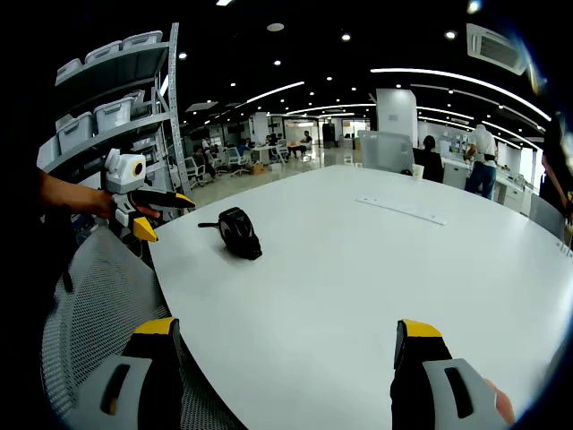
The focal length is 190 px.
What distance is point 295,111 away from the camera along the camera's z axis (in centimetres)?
471.7

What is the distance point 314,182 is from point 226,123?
5.300 metres

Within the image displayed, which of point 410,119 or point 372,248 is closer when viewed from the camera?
point 372,248

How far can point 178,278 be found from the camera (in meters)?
0.303

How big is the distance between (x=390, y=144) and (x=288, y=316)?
1367mm

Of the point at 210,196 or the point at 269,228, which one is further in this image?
the point at 210,196

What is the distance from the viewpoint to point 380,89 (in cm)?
361.0

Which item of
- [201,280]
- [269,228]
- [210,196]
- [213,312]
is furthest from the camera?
[210,196]

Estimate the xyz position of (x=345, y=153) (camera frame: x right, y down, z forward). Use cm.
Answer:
(145.0, -193.7, 455.2)

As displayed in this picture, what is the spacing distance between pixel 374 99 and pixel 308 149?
2.407 m

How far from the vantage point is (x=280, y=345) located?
19.0 centimetres

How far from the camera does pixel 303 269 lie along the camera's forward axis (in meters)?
0.310

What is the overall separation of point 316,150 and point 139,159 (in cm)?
493.4

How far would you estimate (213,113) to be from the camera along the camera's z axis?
14.855 ft

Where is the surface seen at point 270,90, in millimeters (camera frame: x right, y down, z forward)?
(-487, -3534, 3961)

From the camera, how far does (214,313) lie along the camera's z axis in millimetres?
233

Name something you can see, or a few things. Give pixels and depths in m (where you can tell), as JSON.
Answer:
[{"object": "tape measure", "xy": [241, 233], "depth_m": 0.335}, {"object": "mesh chair seat", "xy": [98, 295]}]

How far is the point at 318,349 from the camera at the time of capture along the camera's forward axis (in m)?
0.181
